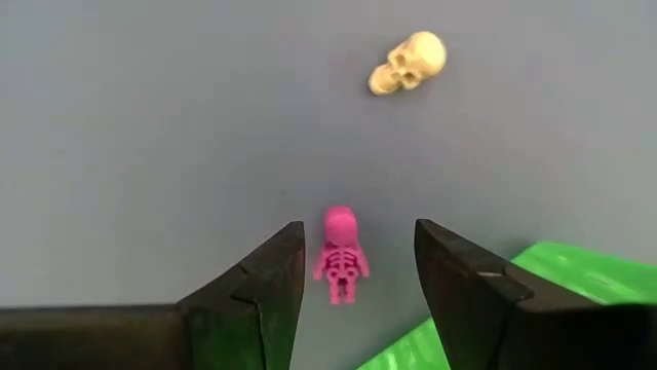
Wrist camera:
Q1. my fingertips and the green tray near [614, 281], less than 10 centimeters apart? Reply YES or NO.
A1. YES.

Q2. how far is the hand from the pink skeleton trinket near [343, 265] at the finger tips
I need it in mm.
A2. Approximately 12 millimeters.

